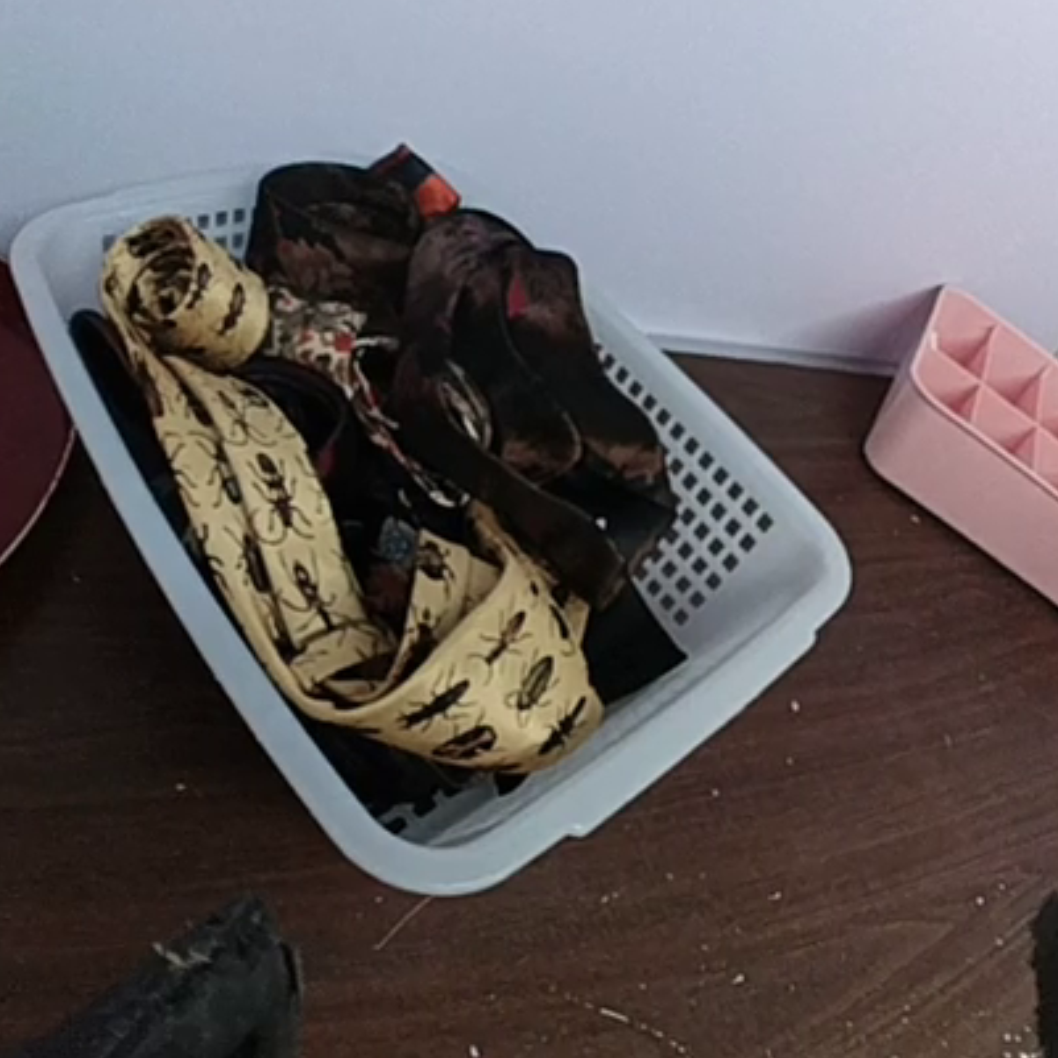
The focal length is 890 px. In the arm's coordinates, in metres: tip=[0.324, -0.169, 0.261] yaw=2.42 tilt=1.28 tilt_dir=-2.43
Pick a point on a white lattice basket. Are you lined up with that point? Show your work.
White lattice basket: pixel (745, 579)
Where the gripper would land if lowered vertically: below the picture
Offset right in the picture ≈ 0.121 m
Offset up in the picture ≈ 0.250 m
Picture right, in the arm's axes = (cos(yaw), sin(yaw)) = (cos(2.42), sin(2.42)) = (-0.751, 0.661)
Picture up, in the arm's axes = (-sin(yaw), cos(yaw)) = (-0.661, -0.751)
Move = offset right * picture right + offset up * picture up = 0.121 * (-0.751, 0.661) + 0.250 * (-0.661, -0.751) = (-0.256, -0.108) m
Goal = tip + move = (0.324, -0.169) + (-0.256, -0.108) = (0.068, -0.277) m
Distance to move = sqrt((-0.256)^2 + (-0.108)^2) = 0.278 m
Lined up (within 0.02 m)? 0.278 >= 0.02, so no
